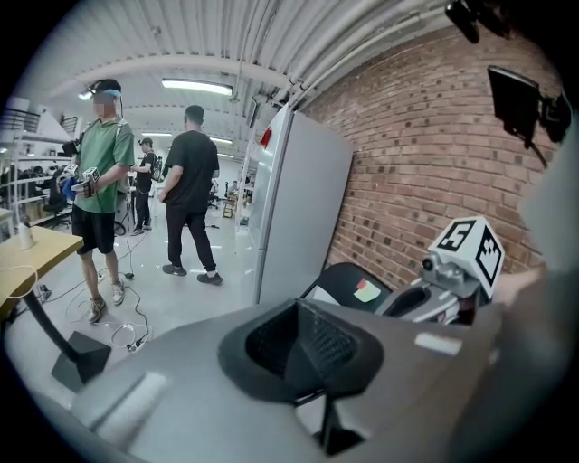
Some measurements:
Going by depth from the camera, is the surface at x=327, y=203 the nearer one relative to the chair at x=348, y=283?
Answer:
No
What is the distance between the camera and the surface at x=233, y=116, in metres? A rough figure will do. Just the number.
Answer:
2.76
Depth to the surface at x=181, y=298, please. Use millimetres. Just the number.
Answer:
941
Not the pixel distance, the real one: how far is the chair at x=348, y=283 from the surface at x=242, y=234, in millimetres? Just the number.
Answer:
1519
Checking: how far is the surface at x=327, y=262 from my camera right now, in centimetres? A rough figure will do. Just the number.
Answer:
111
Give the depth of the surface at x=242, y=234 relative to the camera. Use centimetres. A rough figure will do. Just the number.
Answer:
175
